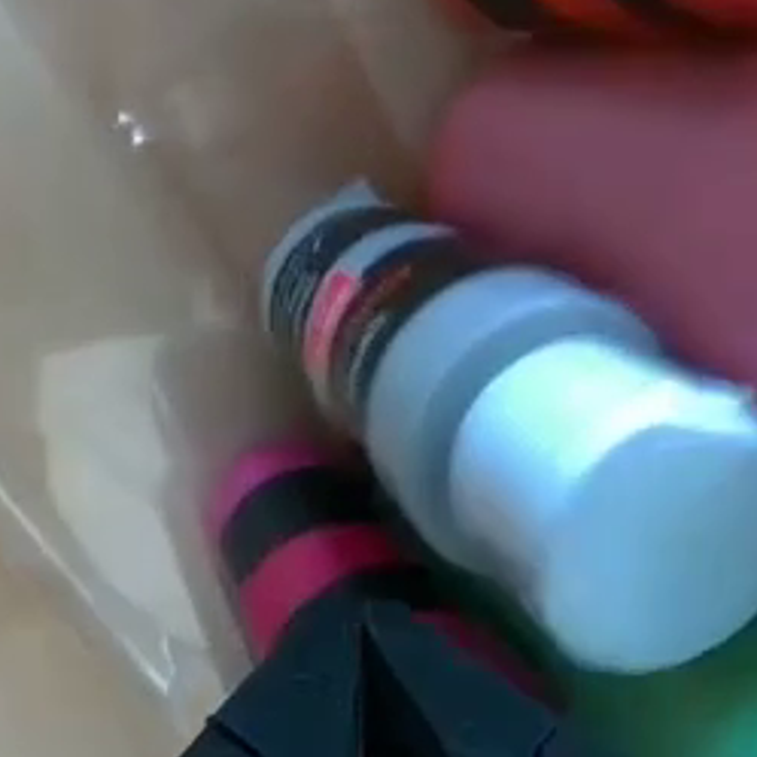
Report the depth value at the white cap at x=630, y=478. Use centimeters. 8.8
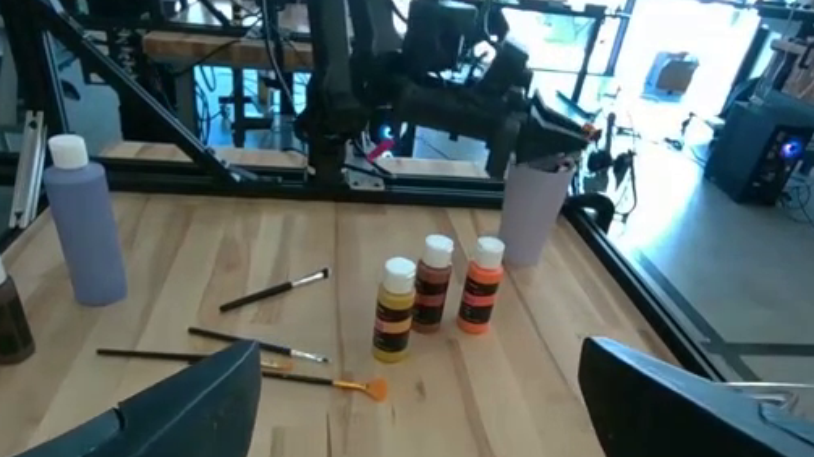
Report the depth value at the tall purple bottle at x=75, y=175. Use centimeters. 45.5
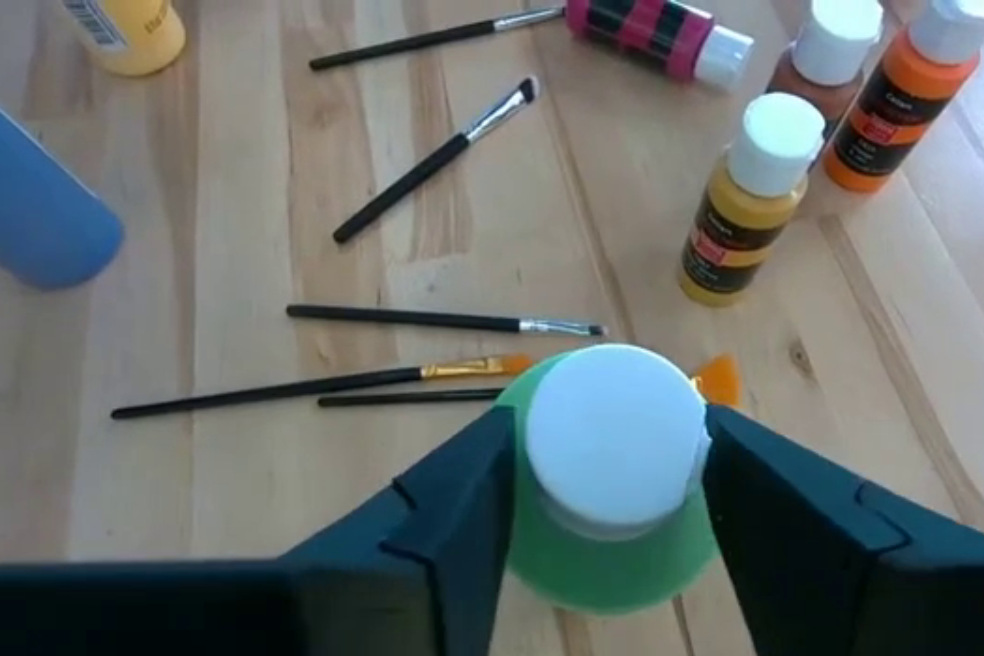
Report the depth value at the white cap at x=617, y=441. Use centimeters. 9.7
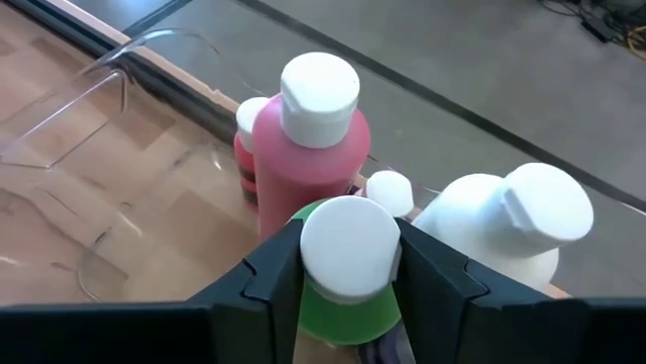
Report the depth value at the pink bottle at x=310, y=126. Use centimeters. 11.3
